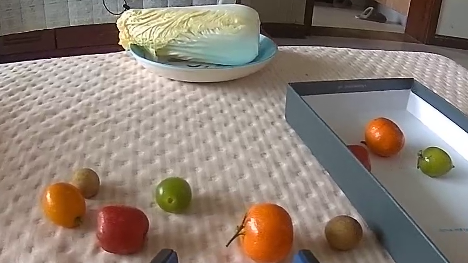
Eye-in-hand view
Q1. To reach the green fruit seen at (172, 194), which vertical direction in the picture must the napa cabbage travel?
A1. Down

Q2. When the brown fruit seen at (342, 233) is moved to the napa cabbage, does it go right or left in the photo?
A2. Left

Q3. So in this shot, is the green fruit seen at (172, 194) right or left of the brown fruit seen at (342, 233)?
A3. Left

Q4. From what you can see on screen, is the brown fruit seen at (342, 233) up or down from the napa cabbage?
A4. Down

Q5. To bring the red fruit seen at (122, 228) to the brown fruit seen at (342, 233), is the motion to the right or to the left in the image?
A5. Right

